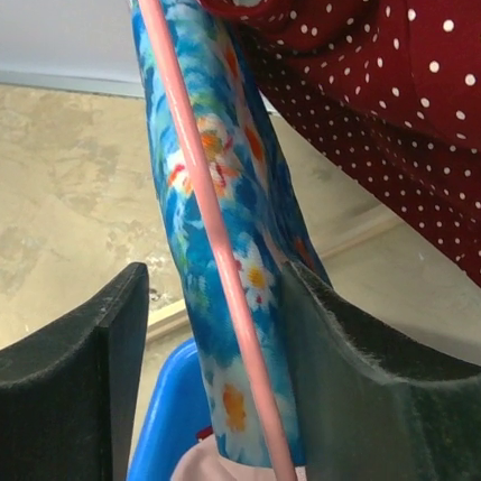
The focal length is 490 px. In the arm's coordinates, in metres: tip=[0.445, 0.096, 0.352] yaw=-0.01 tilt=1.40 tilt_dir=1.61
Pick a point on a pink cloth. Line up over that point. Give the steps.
Pink cloth: pixel (202, 461)
Spot straight below the gripper: (214, 269)
Gap right in the picture ≈ -0.075 m
Gap up in the picture ≈ -0.044 m
Picture right, in the arm's axes = (cos(yaw), sin(yaw)) = (cos(-0.01), sin(-0.01)) = (1.000, -0.010)
Picture up, in the arm's axes = (-sin(yaw), cos(yaw)) = (0.010, 1.000)
Move = gap right × picture right + gap up × picture up = -0.075 × (1.000, -0.010) + (-0.044) × (0.010, 1.000) = (-0.075, -0.043) m
Goal = tip + move = (0.445, 0.096) + (-0.075, -0.043) = (0.370, 0.053) m
Length of the move = √((-0.075)² + (-0.043)²) = 0.086 m
Lined up before the move (within 0.02 m)? 0.086 ≥ 0.02, so no
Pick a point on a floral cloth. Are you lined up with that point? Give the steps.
Floral cloth: pixel (241, 149)
Spot straight below the gripper: (214, 269)
Gap right in the picture ≈ 0.011 m
Gap up in the picture ≈ 0.040 m
Picture right, in the arm's axes = (cos(yaw), sin(yaw)) = (cos(-0.01), sin(-0.01)) = (1.000, -0.010)
Picture up, in the arm's axes = (-sin(yaw), cos(yaw)) = (0.010, 1.000)
Move = gap right × picture right + gap up × picture up = 0.011 × (1.000, -0.010) + 0.040 × (0.010, 1.000) = (0.011, 0.040) m
Goal = tip + move = (0.445, 0.096) + (0.011, 0.040) = (0.456, 0.136) m
Length of the move = √(0.011² + 0.040²) = 0.041 m
Lined up (within 0.02 m)? 0.041 ≥ 0.02, so no
